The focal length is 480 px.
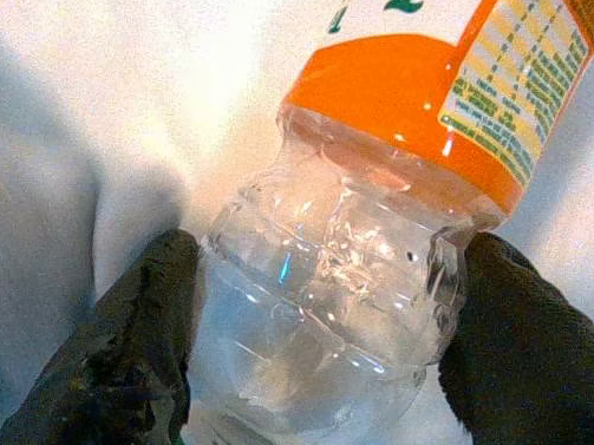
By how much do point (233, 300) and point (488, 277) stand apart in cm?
4.4

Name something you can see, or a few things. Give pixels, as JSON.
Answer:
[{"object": "clear plastic bottle", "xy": [379, 174]}]

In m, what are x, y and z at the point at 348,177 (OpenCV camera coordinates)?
(0.008, -0.007, 0.078)

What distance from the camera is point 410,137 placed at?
69mm

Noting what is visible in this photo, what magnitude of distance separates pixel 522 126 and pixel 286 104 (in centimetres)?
3.8

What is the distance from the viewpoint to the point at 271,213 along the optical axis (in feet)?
0.272

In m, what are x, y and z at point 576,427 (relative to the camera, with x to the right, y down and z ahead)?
(0.035, 0.026, 0.062)

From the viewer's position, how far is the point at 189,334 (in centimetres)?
8.8

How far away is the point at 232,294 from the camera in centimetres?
8.5

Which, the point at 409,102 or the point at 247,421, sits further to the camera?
the point at 247,421

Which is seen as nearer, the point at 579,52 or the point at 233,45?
the point at 579,52

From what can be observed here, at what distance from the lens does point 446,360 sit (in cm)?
9.0

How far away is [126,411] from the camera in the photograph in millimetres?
61

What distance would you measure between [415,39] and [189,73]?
0.063 meters

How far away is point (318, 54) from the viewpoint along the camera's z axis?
0.081m

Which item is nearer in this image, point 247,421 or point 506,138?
point 506,138

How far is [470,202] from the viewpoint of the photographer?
74 millimetres

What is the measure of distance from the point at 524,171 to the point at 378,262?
27 mm
